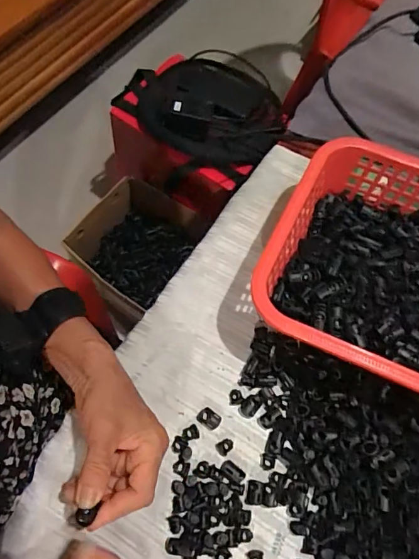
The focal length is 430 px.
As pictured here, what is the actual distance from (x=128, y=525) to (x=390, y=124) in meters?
0.532

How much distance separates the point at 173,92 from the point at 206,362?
56.5 cm

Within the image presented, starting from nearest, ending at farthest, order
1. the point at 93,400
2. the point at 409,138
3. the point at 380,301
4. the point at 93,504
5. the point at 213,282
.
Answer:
the point at 93,504 < the point at 93,400 < the point at 380,301 < the point at 213,282 < the point at 409,138

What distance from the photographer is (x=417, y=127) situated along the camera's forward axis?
55.5 centimetres

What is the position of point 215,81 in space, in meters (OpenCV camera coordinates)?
(0.006, -0.369, 0.824)

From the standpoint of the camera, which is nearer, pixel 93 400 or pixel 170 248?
pixel 93 400

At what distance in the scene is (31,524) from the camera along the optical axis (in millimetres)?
334

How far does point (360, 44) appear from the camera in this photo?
2.012ft

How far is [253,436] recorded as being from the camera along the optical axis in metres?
0.394

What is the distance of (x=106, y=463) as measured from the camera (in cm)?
29.8

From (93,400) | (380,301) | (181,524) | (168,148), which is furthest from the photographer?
(168,148)

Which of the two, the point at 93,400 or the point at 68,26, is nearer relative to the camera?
the point at 93,400

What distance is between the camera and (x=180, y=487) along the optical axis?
0.367 metres

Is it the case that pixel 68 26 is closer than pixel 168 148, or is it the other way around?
pixel 168 148

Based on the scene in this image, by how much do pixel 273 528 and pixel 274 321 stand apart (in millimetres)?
177

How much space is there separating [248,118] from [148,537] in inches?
27.14

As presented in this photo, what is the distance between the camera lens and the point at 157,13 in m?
1.109

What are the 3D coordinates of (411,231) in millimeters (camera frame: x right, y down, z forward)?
(197, -47, 454)

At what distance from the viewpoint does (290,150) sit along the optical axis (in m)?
0.532

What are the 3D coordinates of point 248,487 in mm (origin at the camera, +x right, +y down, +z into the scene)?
(33, 184, 377)

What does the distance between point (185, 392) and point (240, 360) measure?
62mm

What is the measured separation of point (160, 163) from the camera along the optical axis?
81.7cm

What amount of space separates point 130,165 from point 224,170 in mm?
382
